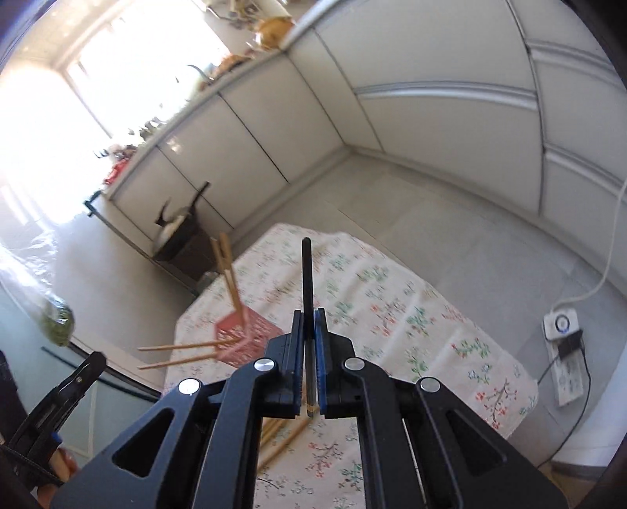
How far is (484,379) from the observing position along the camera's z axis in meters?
0.194

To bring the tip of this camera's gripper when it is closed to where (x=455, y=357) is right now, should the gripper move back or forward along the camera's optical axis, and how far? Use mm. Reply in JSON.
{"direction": "forward", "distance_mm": 104}

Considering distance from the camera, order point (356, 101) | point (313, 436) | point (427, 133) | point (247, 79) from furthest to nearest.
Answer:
point (247, 79)
point (356, 101)
point (427, 133)
point (313, 436)

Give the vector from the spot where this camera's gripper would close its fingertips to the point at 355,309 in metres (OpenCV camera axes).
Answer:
(0.070, 0.042, 0.233)

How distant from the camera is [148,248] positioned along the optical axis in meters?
1.103

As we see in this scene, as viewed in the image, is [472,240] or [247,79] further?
[247,79]

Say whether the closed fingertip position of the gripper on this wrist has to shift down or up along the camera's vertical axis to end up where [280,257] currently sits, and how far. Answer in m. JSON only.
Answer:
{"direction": "up", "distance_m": 0.041}

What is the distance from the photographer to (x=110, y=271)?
2.403 feet

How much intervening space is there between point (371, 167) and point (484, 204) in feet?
2.117

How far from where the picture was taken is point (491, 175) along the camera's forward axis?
50.1 centimetres

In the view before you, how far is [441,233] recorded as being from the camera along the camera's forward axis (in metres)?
0.670

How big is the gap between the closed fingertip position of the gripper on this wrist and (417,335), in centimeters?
21.4

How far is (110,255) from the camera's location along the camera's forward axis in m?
0.776

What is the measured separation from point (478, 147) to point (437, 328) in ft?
1.716

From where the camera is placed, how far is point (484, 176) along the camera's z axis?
1.749 ft

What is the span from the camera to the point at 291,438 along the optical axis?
0.270m

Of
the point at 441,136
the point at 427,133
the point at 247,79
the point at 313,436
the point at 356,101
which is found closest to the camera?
the point at 313,436

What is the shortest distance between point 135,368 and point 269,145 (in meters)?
1.150

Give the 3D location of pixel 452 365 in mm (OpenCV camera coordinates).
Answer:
(169, 126, 229)

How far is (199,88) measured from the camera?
44.47 inches

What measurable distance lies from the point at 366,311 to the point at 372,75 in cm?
74.9

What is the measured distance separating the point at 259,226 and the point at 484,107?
1222 millimetres

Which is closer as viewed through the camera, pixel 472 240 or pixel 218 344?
pixel 218 344

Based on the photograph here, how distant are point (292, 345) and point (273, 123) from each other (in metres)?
1.255

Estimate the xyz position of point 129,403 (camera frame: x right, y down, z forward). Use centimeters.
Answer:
(-45.6, 36.6, 39.7)

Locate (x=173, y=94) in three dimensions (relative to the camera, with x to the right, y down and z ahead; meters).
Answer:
(-0.966, -1.171, 1.211)

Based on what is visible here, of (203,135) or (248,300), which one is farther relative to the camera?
(203,135)
